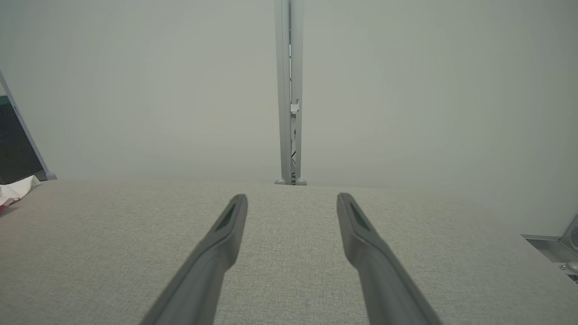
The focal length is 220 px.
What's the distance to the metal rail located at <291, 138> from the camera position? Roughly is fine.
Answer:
About 28 in from the camera.
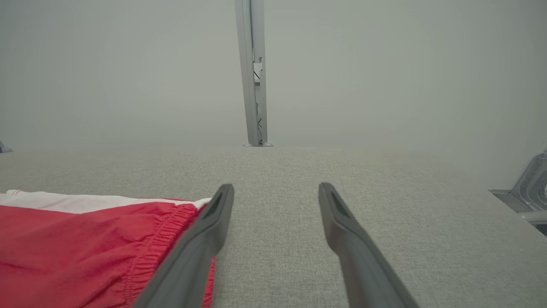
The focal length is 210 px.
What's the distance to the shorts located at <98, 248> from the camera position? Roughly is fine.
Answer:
About 6 in from the camera.
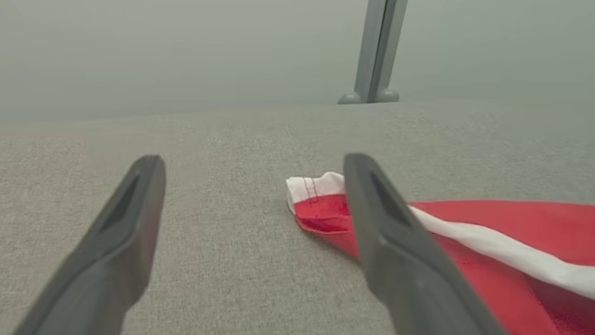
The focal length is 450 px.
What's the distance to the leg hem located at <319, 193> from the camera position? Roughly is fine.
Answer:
About 12 in from the camera.
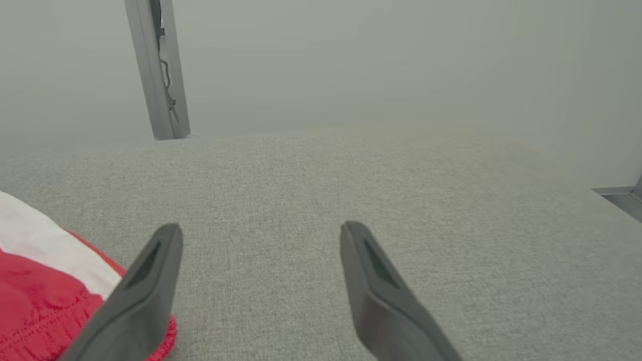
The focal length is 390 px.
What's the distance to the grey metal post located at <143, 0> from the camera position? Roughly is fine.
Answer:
About 22 in from the camera.
